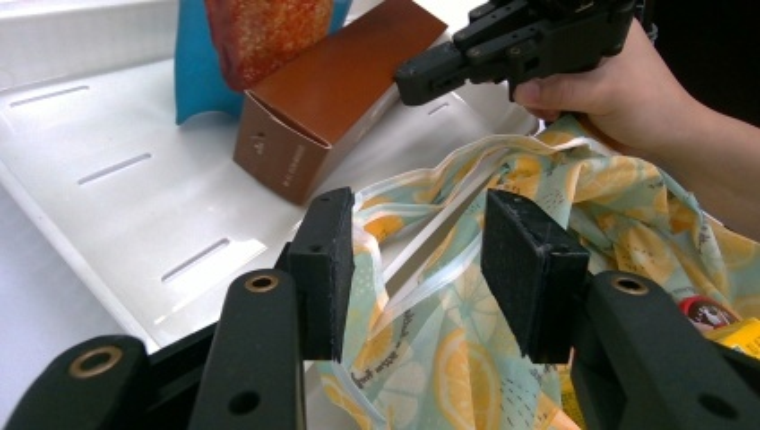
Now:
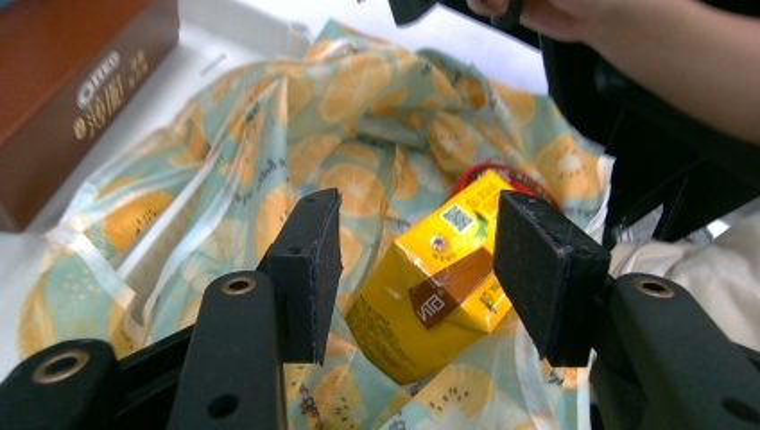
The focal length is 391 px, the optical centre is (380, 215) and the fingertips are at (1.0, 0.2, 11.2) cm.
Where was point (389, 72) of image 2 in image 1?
[635, 178]
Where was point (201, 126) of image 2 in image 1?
[450, 173]
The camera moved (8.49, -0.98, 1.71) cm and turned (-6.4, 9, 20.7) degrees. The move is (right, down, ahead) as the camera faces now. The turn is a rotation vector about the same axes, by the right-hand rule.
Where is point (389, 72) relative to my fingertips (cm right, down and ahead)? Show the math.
Same point in image 1: (635, 178)
Lens distortion: small
Corrected for the turn = (635, 178) rotated by (6.4, -9, -20.7) degrees = (527, 66)
Parallax in x = 527 - 389 = 138 px
Pixels from centre = 527 - 380 = 147 px
Depth = (focal length · move right - pixels from centre · move ahead) / parallax = (391 · 8.49 - 147 · 1.71) / 138 = (3319.59 - 251.37) / 138 = 3068.22 / 138 = 22.2 cm
Right of the camera = (x - centre x) · depth / focal length = (389 - 380) · 22.2 / 391 = 0.5 cm
Down from the camera = (y - centre y) · depth / focal length = (72 - 215) · 22.2 / 391 = -8.1 cm
Offset = (right, down, depth) - fingertips = (0.5, -8.1, 22.2) - (1.0, 0.2, 11.2) = (-0.5, -8.3, 11.0) cm
Between the fingers? no
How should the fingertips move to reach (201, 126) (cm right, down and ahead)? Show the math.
Same point in image 1: (450, 173)
Lens distortion: small
Corrected for the turn = (450, 173) rotated by (6.4, -9, -20.7) degrees = (363, 118)
Parallax in x = 363 - 201 = 162 px
Pixels from centre = 363 - 380 = -17 px
Depth = (focal length · move right - pixels from centre · move ahead) / parallax = (391 · 8.49 - (-17) · 1.71) / 162 = (3319.59 - (-29.07)) / 162 = 3348.66 / 162 = 20.7 cm
Right of the camera = (x - centre x) · depth / focal length = (201 - 380) · 20.7 / 391 = -9.5 cm
Down from the camera = (y - centre y) · depth / focal length = (126 - 215) · 20.7 / 391 = -4.7 cm
Offset = (right, down, depth) - fingertips = (-9.5, -4.7, 20.7) - (1.0, 0.2, 11.2) = (-10.5, -4.9, 9.5) cm
Between the fingers? no
